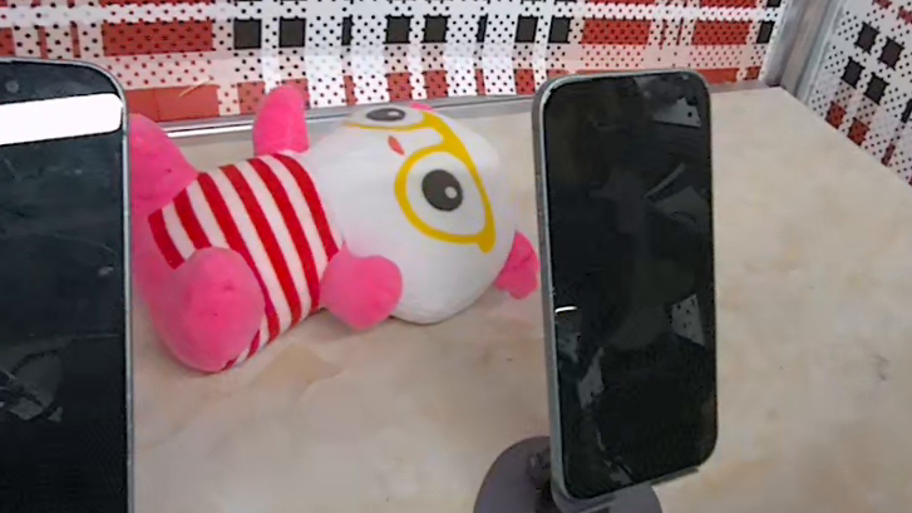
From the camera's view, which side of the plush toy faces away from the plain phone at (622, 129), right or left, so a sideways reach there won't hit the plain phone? Left
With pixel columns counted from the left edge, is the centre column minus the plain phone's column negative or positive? Negative
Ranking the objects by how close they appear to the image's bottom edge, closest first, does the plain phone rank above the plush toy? No
